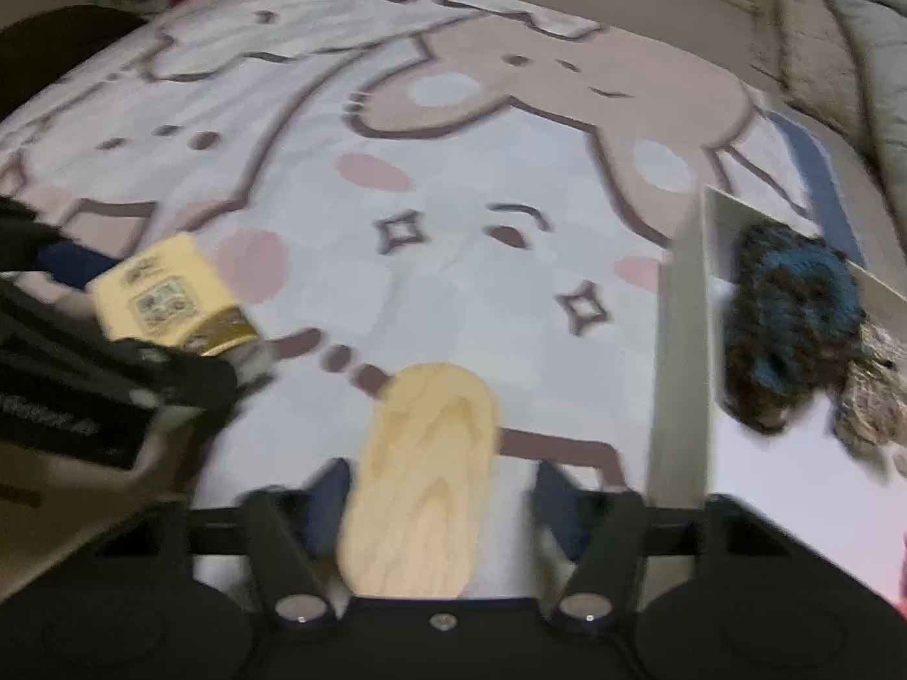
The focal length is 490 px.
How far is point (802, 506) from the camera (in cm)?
16.7
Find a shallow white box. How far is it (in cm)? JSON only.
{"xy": [852, 510], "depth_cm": 16.7}
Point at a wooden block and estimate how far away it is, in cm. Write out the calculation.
Location: (417, 504)
Opposite edges: (358, 470), (486, 495)
Apparent size = √((486 − 358)² + (495 − 470)²) = 130 px
Physical size ≈ 3.8 cm
Distance = focal length × physical size / apparent size = 490 × 3.8 / 130 = 14.3 cm
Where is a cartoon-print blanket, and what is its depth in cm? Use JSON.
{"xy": [410, 173], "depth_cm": 26.8}
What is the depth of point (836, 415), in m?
0.188
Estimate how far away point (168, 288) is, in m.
0.165
